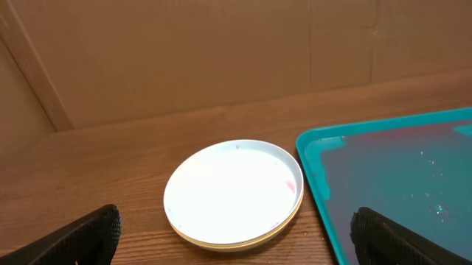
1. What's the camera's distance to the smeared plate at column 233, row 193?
It's roughly 33.2 cm from the lens.
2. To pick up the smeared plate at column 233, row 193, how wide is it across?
About 18.0 cm.
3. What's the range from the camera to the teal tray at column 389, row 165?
Roughly 33.4 cm from the viewpoint.
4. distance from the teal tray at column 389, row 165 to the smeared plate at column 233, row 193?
approx 22.2 cm
